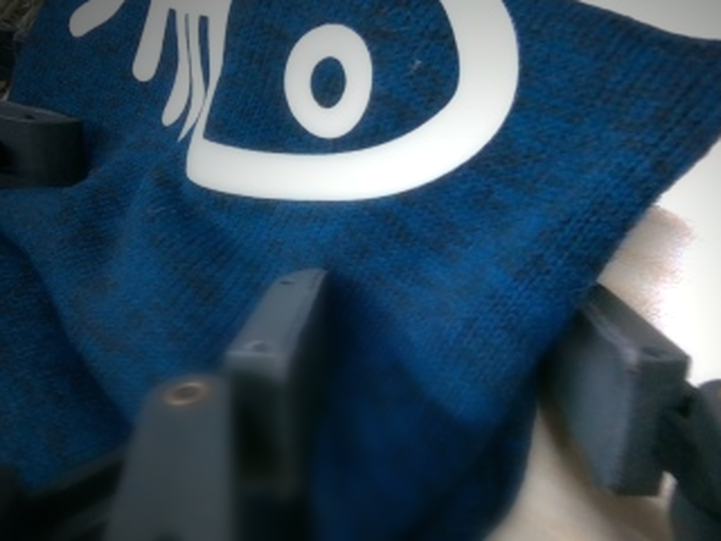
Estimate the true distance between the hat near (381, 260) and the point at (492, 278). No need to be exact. 2 centimetres
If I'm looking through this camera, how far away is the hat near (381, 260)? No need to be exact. 10 centimetres
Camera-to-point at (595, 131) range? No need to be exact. 8 centimetres
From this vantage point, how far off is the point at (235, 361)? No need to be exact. 7 centimetres
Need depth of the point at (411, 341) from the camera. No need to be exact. 9 centimetres
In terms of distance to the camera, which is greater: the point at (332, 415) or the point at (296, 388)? the point at (332, 415)
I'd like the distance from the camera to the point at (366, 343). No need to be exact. 9 centimetres
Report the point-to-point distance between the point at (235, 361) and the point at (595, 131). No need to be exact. 7 centimetres
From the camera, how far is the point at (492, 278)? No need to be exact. 8 centimetres
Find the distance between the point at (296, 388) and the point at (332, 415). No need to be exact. 2 centimetres
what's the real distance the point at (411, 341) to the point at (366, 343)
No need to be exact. 1 centimetre
